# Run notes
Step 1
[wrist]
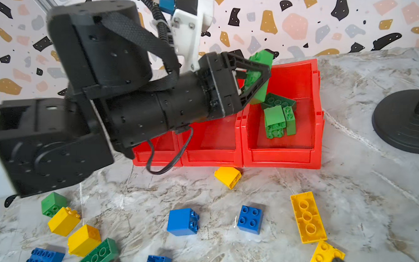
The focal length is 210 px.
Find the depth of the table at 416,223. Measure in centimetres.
23.4
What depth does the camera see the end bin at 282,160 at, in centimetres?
32.1
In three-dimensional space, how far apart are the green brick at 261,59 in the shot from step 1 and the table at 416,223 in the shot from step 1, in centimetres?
28.1
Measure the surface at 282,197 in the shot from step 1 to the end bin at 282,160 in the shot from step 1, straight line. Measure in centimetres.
5.7
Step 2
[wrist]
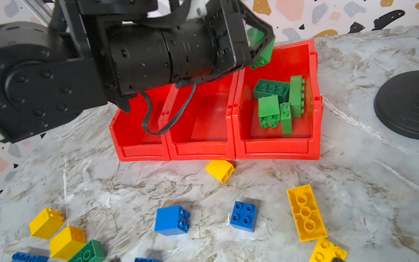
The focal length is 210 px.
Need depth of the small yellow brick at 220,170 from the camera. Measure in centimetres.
33.8
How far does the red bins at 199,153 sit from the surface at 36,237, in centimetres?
34.6
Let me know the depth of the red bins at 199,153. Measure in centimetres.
34.9
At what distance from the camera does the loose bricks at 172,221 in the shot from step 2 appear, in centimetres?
30.2
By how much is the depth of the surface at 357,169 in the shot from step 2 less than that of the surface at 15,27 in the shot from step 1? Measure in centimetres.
38.2
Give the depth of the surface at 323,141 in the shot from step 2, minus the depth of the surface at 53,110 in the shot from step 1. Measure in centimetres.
11.1
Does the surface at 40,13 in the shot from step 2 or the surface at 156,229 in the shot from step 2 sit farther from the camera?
surface at 40,13 in the shot from step 2
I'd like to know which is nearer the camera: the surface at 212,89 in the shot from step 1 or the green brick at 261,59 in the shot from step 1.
surface at 212,89 in the shot from step 1
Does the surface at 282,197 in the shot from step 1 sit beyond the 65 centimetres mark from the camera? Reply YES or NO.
NO
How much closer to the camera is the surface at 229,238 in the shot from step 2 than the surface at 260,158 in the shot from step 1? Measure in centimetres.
4.7
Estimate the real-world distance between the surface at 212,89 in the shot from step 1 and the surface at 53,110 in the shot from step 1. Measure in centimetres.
15.1
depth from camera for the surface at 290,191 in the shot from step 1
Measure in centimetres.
32.0
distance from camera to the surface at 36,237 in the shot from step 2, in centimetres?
40.1
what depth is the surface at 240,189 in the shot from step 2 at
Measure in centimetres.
32.2
